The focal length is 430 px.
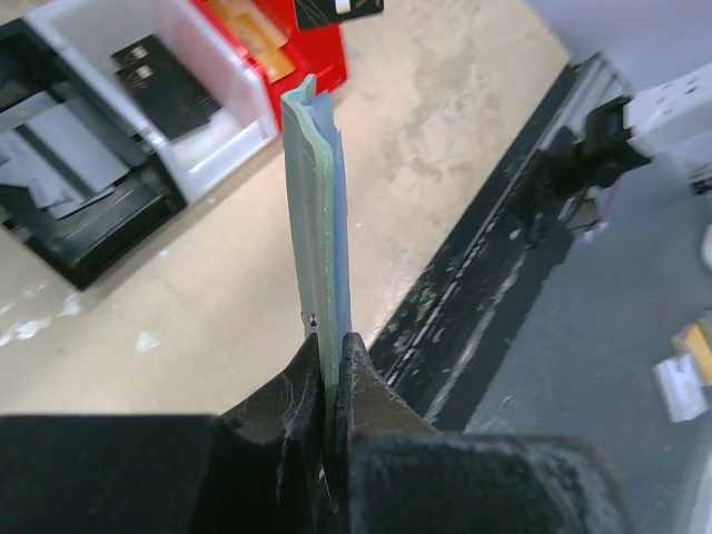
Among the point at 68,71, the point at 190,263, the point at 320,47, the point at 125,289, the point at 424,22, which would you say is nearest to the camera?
the point at 68,71

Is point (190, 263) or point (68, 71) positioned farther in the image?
point (190, 263)

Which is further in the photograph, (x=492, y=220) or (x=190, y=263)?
(x=492, y=220)

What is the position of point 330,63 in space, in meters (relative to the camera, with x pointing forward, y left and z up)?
(0.494, 0.035, 0.237)

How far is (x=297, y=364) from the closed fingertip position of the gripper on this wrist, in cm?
3.9

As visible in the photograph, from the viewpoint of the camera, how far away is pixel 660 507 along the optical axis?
1.962 feet

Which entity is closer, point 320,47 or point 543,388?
point 320,47

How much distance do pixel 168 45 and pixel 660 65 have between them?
0.761 meters

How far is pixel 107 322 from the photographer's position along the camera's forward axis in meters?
0.386

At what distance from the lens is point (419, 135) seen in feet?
1.869

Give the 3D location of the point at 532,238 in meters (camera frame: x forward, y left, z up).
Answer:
(0.603, -0.239, 0.045)

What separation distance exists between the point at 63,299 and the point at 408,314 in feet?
1.137

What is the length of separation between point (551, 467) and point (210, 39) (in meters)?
0.458

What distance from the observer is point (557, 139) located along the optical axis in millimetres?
675

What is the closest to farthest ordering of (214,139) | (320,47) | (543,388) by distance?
(214,139) → (320,47) → (543,388)

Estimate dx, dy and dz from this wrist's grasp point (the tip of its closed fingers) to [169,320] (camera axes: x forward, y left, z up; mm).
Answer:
(259, 173, -22)

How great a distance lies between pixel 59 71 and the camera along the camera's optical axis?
0.345 m

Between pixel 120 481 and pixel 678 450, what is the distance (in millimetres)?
817

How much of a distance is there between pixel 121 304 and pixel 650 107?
0.590 meters

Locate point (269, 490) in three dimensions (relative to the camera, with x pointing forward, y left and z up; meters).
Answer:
(0.050, 0.011, -0.026)

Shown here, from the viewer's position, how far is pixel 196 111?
450mm

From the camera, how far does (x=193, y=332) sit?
1.355 ft

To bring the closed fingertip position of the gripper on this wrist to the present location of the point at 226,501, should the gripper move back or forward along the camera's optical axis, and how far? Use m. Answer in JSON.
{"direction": "back", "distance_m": 0.108}

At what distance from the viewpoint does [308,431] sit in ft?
0.252

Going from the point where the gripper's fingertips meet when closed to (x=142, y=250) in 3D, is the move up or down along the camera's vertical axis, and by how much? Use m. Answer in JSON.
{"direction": "up", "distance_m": 0.044}

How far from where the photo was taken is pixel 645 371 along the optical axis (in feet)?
2.108

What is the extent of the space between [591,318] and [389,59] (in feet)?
1.506
